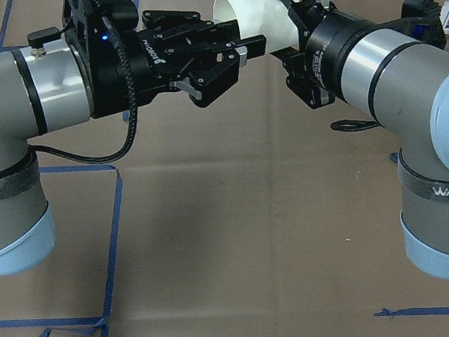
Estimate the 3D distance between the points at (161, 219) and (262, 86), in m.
0.278
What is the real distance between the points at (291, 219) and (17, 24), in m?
0.627
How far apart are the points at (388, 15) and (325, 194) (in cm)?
35.4
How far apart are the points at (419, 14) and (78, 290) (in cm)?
59.9
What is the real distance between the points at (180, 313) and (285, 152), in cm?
29.1
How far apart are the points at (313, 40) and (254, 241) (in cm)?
39.1
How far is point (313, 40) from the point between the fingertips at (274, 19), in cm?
13.7
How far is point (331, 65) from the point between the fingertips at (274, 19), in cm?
17.2
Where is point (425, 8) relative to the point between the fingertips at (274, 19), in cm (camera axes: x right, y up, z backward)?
14.0, -1.9, 11.2
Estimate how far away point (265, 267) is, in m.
0.816
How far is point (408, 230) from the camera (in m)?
0.488
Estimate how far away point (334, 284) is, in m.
0.799
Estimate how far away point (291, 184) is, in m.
0.866
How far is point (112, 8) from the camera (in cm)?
44.6
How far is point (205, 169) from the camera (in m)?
0.883
